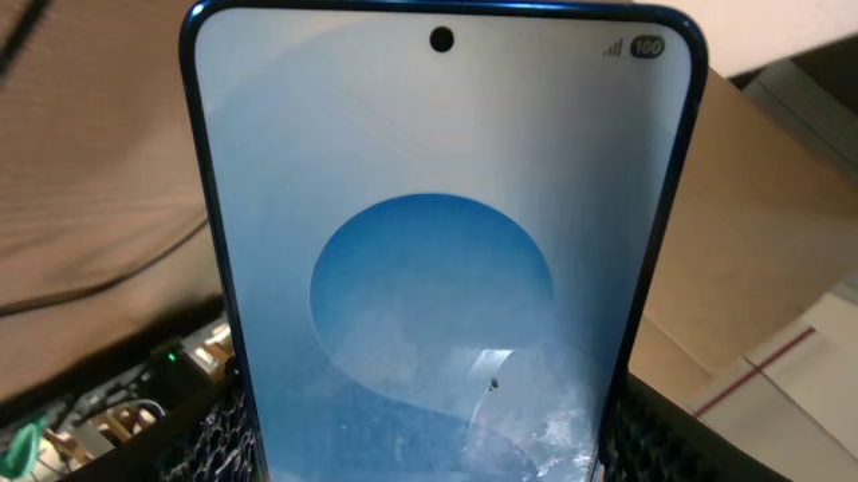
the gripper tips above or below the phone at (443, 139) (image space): below
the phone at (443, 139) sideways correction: right: 0.1 in
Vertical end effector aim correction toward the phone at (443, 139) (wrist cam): up
